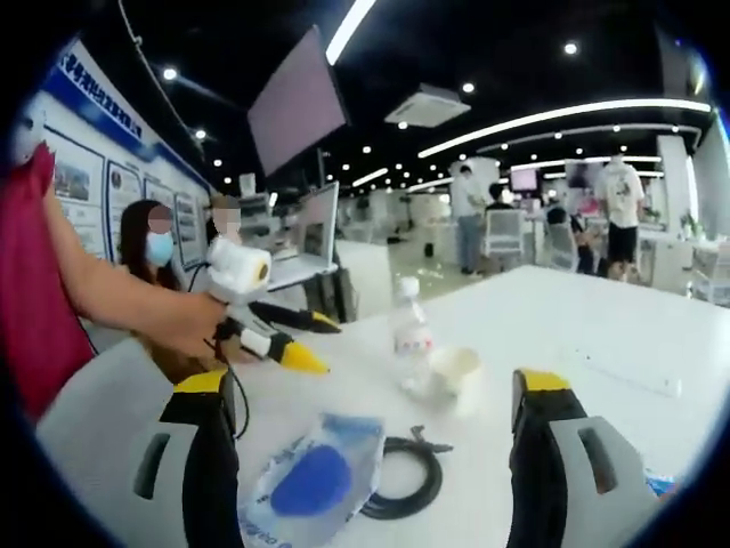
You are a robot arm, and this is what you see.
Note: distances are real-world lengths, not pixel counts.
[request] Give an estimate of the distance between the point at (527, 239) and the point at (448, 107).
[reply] 2.2m
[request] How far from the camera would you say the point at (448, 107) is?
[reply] 2.7m
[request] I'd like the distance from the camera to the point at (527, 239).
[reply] 3.0m
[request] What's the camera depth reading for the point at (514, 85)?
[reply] 2.1m
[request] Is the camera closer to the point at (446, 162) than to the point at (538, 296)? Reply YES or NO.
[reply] NO
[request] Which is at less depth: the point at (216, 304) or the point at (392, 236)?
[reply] The point at (216, 304)
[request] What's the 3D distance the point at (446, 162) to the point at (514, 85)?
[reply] 2.8m
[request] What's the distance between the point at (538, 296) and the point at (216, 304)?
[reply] 0.8m
